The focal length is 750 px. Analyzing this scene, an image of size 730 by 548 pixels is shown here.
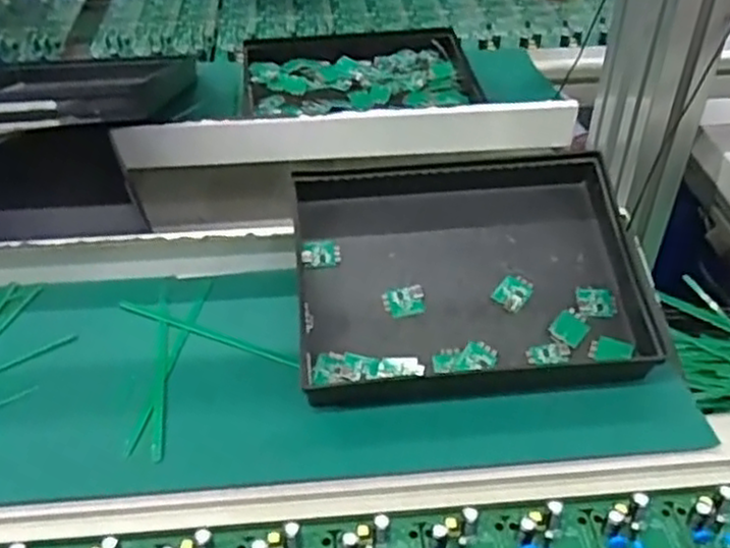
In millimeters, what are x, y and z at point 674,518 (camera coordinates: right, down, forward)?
(175, 138, 425)

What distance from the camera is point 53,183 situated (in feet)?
2.09

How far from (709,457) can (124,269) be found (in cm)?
41.5

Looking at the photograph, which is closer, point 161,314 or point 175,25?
point 161,314

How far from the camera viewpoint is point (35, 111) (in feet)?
1.75

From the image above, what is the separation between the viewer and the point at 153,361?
19.84 inches

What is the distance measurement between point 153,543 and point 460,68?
0.57m

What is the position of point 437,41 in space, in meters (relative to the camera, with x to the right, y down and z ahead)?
(0.079, -0.255, 0.826)

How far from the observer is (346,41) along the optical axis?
0.83 meters

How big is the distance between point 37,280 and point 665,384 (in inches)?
17.64

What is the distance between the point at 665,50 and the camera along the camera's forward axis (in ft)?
1.69

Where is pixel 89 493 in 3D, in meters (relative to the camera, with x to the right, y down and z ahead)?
(-0.157, 0.125, 0.430)

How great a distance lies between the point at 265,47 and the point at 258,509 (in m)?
0.53

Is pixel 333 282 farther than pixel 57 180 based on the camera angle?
No

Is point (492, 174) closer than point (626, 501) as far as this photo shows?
No

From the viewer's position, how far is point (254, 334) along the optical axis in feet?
1.75

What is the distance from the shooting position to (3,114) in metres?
0.53

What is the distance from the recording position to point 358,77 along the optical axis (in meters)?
0.79

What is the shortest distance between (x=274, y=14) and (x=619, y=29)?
0.50 m

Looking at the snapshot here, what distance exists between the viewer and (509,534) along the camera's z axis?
1.382 feet

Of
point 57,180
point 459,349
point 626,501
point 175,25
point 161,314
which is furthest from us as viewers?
point 175,25

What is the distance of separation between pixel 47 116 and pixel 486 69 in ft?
1.45

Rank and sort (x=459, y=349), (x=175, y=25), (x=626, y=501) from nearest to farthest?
(x=626, y=501)
(x=459, y=349)
(x=175, y=25)
